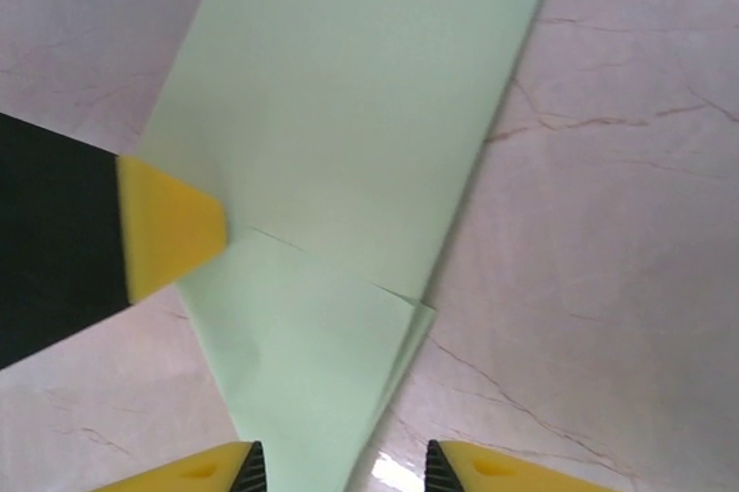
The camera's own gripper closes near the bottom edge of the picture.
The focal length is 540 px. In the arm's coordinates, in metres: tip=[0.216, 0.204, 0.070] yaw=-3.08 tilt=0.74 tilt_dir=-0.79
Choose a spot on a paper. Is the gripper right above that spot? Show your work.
Paper: at (343, 170)
Spot straight below the gripper: (462, 409)
Gap right in the image ≈ -0.037 m
Gap up in the image ≈ 0.071 m
Image right, in the arm's axes = (cos(yaw), sin(yaw)) = (cos(-3.08), sin(-3.08)) = (-0.998, -0.062)
Image up, in the arm's axes = (-sin(yaw), cos(yaw)) = (0.062, -0.998)
Move = gap right × image right + gap up × image up = -0.037 × (-0.998, -0.062) + 0.071 × (0.062, -0.998) = (0.041, -0.069) m
Goal = tip + move = (0.216, 0.204) + (0.041, -0.069) = (0.257, 0.135) m
Distance to move = √(0.041² + (-0.069)²) = 0.080 m
Lined up (within 0.02 m)? 0.080 ≥ 0.02, so no
